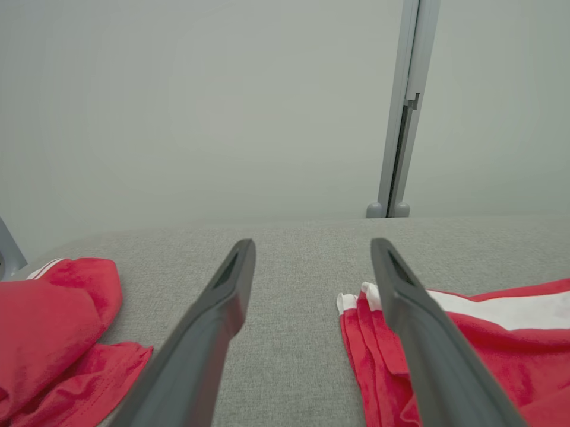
<question>From where the camera sits, does the point at (239, 260) lie nearer than the garment at pixel (533, 338)? Return a boolean.</question>
<answer>True</answer>
<question>What's the range from the camera to the point at (521, 159)? In centimeters, please.</question>
<answer>67</answer>
<question>How far back from the lens is the point at (277, 344)? In centimeters, please.</question>
<answer>22</answer>
<question>What's the range from the camera to the point at (65, 409)? In centimeters, please.</question>
<answer>18</answer>
<question>Give the depth of the point at (459, 56) relative to the camera. In centimeters, please.</question>
<answer>57</answer>
<question>Check if the point at (431, 102) is closer to camera than the point at (493, 206). Return a boolean.</question>
<answer>True</answer>
